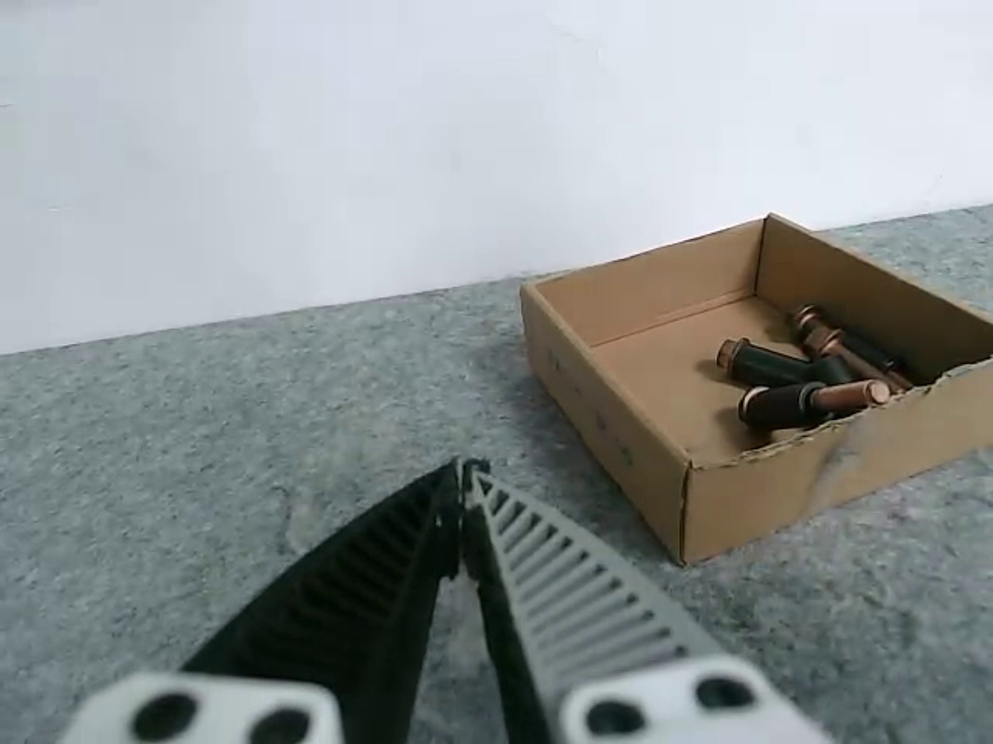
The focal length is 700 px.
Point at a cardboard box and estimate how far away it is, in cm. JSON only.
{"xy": [621, 411], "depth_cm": 26.1}
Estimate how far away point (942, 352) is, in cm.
29.4
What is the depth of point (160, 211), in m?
0.434
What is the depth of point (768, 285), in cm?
38.8
